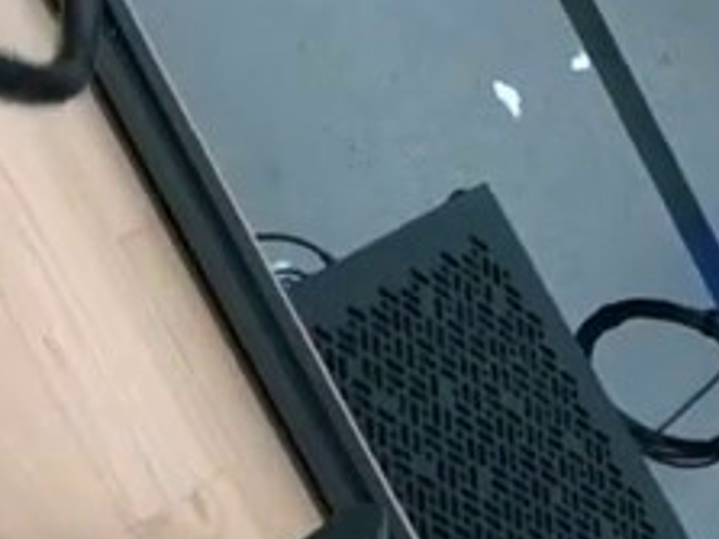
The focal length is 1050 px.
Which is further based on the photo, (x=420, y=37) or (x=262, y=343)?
(x=420, y=37)

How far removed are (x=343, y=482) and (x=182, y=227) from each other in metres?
0.11

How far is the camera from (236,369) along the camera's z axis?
15.43 inches

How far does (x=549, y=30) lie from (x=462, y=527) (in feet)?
3.85

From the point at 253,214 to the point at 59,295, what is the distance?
40.28 inches

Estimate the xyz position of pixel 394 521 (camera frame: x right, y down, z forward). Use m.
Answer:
(0.014, 0.094, 0.382)

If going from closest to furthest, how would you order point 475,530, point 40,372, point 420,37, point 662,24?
point 40,372 → point 475,530 → point 420,37 → point 662,24

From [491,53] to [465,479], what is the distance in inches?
41.01

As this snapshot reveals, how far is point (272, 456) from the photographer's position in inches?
15.26

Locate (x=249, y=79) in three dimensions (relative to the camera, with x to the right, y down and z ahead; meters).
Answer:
(-0.143, -0.252, 1.449)

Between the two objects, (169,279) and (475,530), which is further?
(475,530)

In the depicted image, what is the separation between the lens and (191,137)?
390 millimetres

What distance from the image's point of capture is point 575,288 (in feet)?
5.24

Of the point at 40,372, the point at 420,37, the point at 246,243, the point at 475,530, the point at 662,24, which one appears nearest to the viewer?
the point at 40,372

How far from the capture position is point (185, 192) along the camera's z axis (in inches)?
15.29

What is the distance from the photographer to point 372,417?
72.2 centimetres

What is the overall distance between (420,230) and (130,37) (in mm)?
415

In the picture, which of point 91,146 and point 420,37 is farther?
point 420,37

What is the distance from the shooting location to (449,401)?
75.5 centimetres

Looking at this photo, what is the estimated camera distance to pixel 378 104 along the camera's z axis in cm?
153.2

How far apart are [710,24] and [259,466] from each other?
1.75 metres

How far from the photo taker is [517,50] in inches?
66.13

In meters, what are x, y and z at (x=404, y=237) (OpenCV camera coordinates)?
(0.035, -0.023, 0.777)
